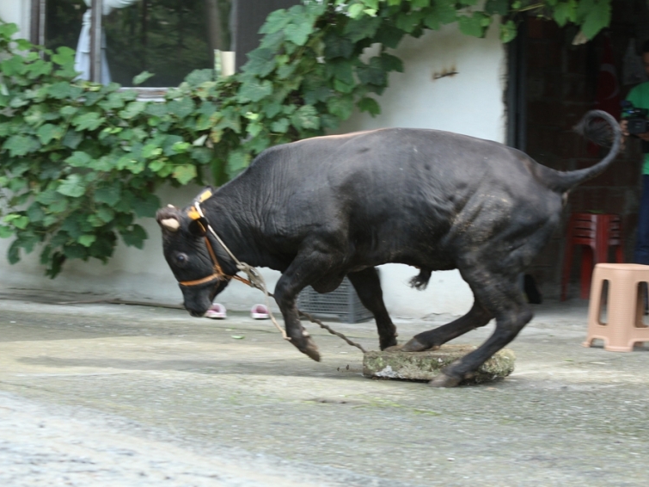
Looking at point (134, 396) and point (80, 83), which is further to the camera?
point (80, 83)

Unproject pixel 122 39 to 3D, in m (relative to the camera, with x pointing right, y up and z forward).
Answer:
(-1.77, 1.79, 17.77)

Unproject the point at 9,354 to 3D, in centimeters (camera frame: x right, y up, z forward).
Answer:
(-188, -66, 1205)

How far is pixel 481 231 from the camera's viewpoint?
33.4ft

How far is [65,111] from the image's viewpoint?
16.7 metres

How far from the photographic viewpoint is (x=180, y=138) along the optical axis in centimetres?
1618

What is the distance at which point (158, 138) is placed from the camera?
16.2 metres

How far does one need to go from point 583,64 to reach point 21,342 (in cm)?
816

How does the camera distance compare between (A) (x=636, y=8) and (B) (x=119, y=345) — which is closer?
(B) (x=119, y=345)

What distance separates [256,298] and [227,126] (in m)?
1.83

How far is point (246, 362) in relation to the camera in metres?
12.0

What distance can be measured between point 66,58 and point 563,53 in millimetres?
4907

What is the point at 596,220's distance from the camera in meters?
18.2

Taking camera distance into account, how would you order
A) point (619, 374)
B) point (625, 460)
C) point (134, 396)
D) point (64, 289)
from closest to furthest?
1. point (625, 460)
2. point (134, 396)
3. point (619, 374)
4. point (64, 289)

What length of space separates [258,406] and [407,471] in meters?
2.05

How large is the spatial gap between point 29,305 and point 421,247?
23.0 ft

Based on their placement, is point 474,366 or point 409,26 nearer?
point 474,366

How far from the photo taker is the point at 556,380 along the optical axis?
36.2ft

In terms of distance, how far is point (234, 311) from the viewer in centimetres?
1694

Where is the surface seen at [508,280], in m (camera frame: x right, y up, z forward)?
(0.94, -0.19, 10.33)

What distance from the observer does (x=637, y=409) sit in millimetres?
9619

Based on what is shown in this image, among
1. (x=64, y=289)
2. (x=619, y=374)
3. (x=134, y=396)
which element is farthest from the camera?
(x=64, y=289)

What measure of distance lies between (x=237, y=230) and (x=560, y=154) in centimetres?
833
